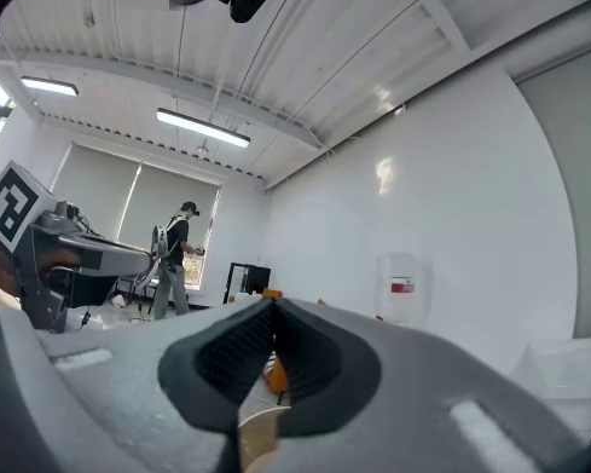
1. Is the distance from the camera to point 347,189 smaller than the distance from the camera to point 369,264? (yes/no)
No.
2. Is point 132,115 nearer than 2 feet to the camera or not? (yes/no)
No.
3. Now find how far point 347,189 is from point 219,105. Tell me briefly.
A straight line from point 219,105 to point 347,189 would be 5.7 feet long.
4. Point 336,137 and point 352,92: which of them is farther from the lens? Tell me briefly.
Between point 352,92 and point 336,137, the one that lies farther from the camera is point 336,137.
